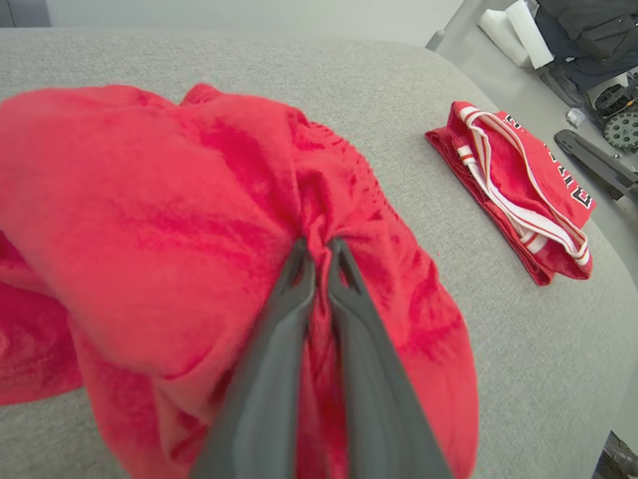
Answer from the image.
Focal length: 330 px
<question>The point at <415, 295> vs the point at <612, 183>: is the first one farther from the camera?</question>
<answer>Nope.</answer>
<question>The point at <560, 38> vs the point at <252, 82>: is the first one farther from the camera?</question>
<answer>Yep.</answer>
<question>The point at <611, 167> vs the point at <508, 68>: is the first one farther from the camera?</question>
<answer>Nope.</answer>
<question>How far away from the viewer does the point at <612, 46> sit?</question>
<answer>1.79 m.</answer>
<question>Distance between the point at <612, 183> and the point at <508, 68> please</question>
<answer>0.92 m.</answer>
